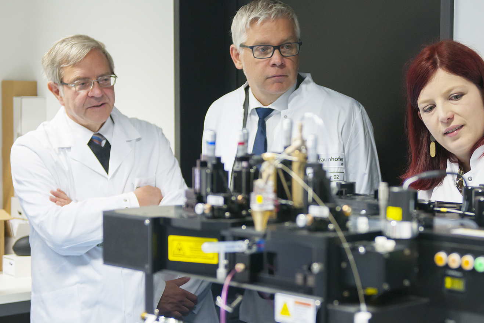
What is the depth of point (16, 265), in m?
2.738
